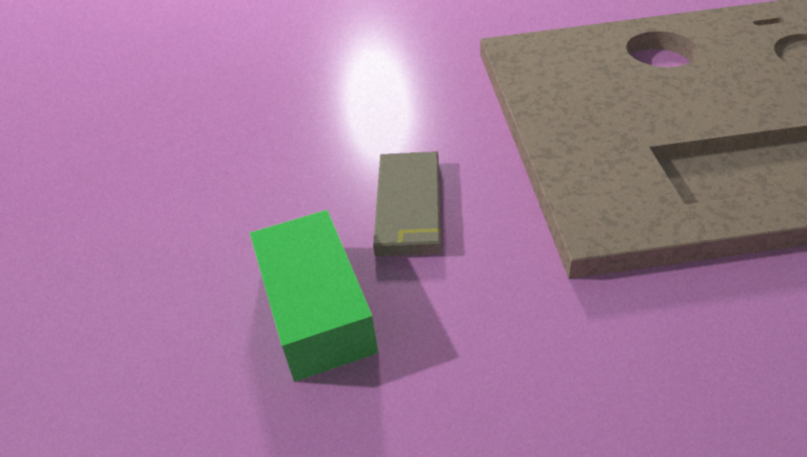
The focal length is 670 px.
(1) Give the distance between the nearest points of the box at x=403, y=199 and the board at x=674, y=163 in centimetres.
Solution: Approx. 4 centimetres.
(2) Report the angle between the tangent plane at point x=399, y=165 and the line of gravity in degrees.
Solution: Approx. 90°.
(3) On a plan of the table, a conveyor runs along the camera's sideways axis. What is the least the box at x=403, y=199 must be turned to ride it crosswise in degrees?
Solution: Approx. 5°.
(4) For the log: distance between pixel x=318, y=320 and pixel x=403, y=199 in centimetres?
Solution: Approx. 8 centimetres.
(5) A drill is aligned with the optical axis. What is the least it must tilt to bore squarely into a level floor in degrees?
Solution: Approx. 46°.
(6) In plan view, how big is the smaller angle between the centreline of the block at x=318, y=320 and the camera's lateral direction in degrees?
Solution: Approx. 70°.
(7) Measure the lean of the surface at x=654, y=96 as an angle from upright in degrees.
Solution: Approx. 90°.
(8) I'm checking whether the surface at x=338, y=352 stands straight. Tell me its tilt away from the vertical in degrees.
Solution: Approx. 0°.
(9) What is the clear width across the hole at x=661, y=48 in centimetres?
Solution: Approx. 3 centimetres.
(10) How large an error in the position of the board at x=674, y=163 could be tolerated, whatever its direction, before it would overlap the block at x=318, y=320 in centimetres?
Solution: Approx. 7 centimetres.
